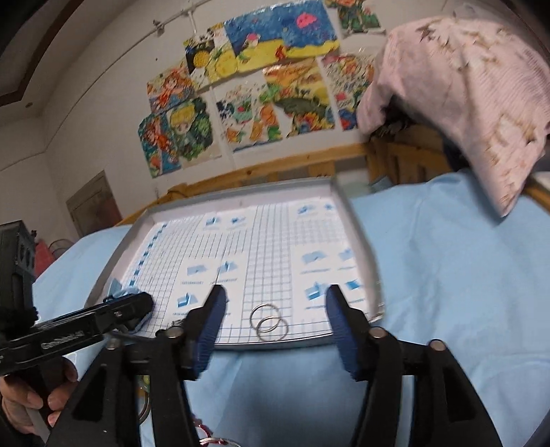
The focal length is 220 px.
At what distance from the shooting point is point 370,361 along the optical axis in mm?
61

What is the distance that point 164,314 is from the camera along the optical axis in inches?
8.34

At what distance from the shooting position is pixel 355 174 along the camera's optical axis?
0.96m

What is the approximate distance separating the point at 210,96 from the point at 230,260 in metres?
0.99

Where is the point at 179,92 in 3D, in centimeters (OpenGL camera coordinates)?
(-50.4, 70.6, -94.0)

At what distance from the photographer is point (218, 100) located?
93.8 cm

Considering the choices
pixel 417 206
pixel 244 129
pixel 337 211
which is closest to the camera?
pixel 417 206

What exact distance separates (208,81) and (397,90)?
36.23 inches

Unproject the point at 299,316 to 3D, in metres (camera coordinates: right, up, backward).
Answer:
(0.023, -0.085, -0.187)

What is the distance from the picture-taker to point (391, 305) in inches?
6.30

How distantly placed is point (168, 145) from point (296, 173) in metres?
0.73

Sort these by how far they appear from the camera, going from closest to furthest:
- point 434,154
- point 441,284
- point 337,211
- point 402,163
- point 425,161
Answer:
point 441,284 → point 337,211 → point 434,154 → point 425,161 → point 402,163

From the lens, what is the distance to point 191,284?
242 mm

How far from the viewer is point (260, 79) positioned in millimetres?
868

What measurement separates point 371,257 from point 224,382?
171mm

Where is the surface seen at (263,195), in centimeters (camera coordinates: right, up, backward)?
(-1.9, 4.6, -35.6)

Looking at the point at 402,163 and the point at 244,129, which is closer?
the point at 402,163

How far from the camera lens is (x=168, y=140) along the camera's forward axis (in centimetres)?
106.2

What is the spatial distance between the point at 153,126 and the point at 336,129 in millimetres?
995

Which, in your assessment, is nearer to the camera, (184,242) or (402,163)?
(184,242)

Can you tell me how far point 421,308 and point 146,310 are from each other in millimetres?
271

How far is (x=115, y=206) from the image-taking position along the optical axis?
1333 millimetres

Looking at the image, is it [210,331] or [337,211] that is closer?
[210,331]
